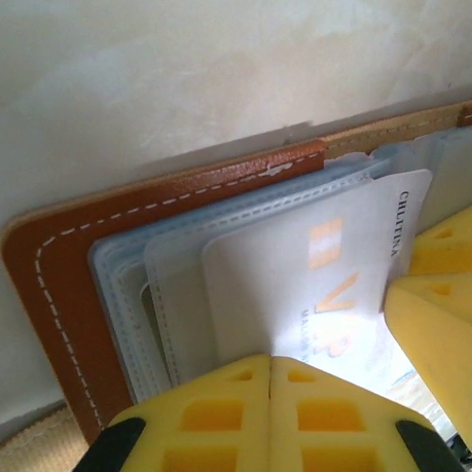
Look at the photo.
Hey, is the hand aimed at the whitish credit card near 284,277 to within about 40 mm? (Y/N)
Y.
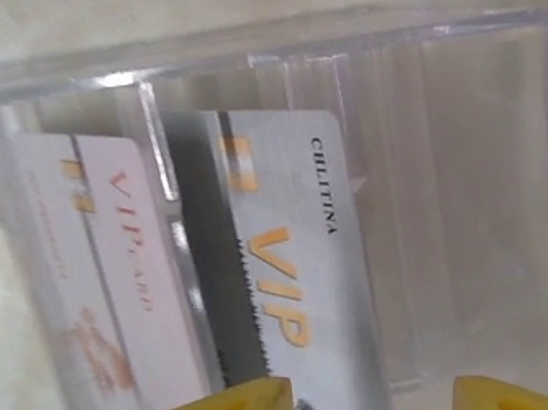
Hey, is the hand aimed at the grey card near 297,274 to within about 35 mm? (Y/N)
Y.
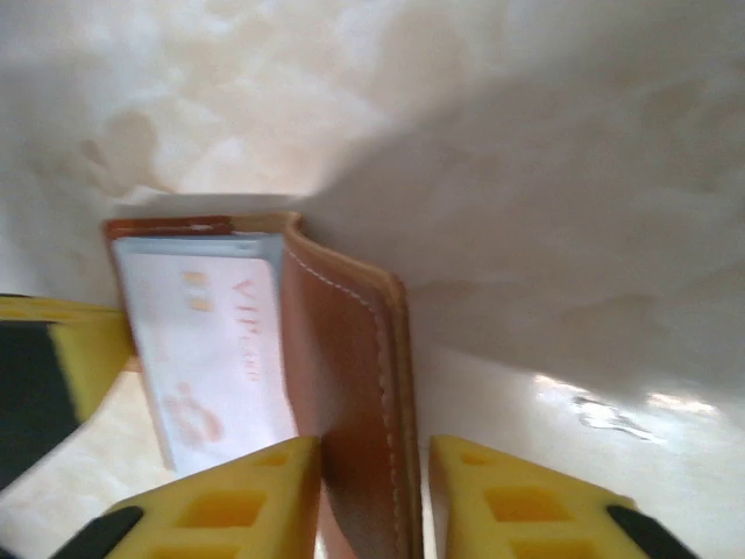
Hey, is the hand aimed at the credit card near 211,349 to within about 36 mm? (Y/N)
N.
